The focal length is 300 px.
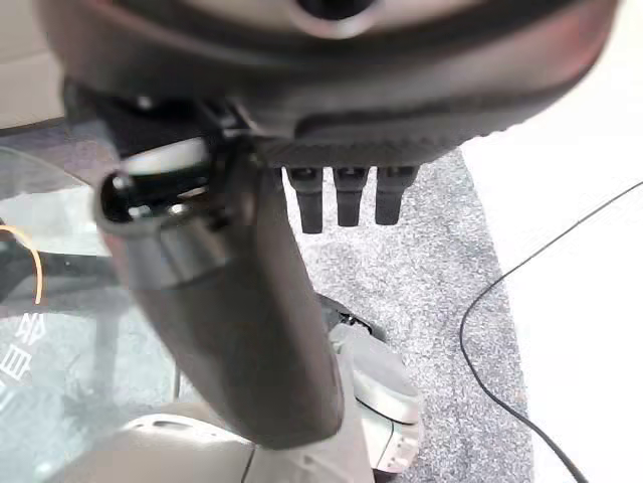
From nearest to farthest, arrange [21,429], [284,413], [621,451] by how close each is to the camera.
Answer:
[284,413] < [21,429] < [621,451]

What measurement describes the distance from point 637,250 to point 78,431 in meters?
0.860

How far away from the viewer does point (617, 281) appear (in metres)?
0.547

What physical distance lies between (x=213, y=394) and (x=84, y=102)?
0.243 feet

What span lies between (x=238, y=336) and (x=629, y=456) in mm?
773

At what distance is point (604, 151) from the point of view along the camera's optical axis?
0.590 m

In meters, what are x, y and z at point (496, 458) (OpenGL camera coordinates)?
(0.299, -0.348, -0.508)

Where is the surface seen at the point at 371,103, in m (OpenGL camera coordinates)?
(0.009, 0.026, -0.052)

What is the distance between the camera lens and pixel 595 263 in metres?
0.555

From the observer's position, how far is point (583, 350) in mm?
531

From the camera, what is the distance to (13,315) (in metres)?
0.261

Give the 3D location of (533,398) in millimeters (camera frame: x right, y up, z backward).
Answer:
(371, -254, -521)

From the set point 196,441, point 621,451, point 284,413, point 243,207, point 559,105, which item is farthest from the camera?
point 559,105

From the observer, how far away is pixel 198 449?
15.3 centimetres

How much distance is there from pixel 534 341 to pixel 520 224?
0.704ft

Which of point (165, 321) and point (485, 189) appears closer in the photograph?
point (165, 321)

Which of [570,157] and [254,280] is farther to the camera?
[570,157]

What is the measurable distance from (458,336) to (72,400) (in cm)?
54.6

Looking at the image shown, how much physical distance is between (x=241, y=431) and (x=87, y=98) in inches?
3.84

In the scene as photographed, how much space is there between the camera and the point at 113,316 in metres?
0.285

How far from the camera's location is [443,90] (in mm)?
49

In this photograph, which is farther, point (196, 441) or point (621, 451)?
point (621, 451)

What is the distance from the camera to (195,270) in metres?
0.061
